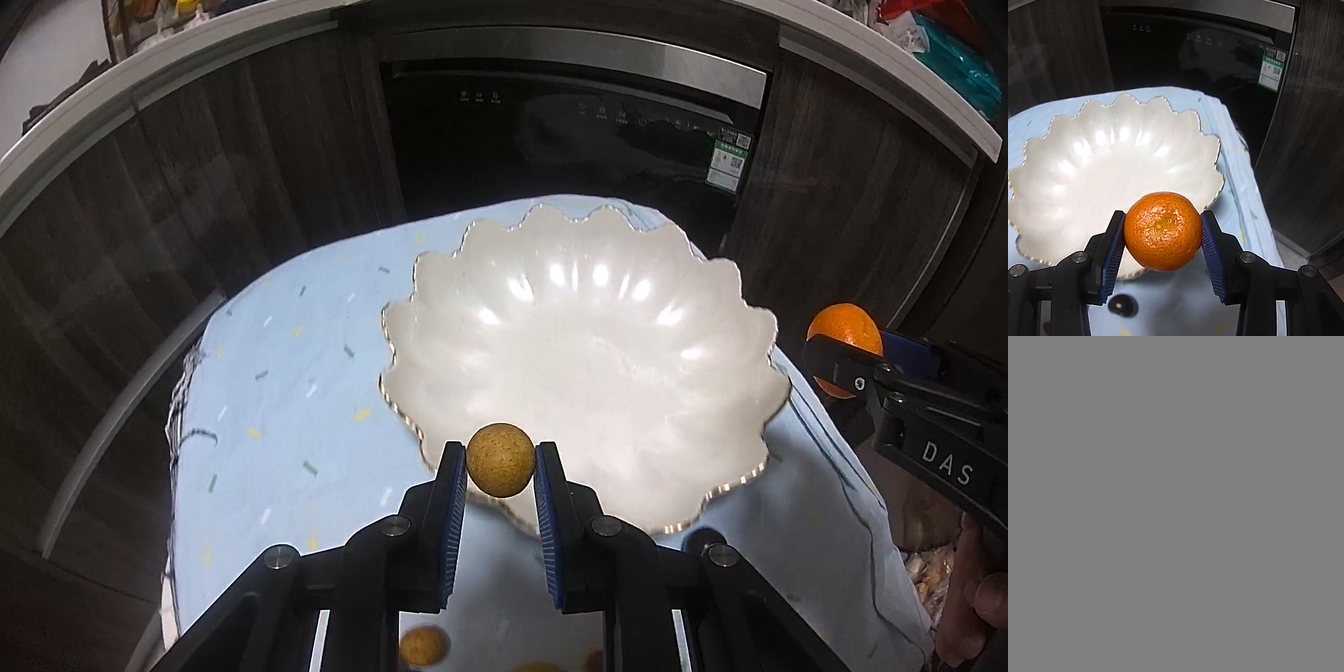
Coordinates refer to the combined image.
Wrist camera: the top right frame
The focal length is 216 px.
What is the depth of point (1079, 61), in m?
0.67
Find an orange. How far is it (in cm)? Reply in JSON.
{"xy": [1162, 231], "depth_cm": 9.2}
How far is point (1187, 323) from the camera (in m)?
0.17
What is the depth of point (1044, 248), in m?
0.20
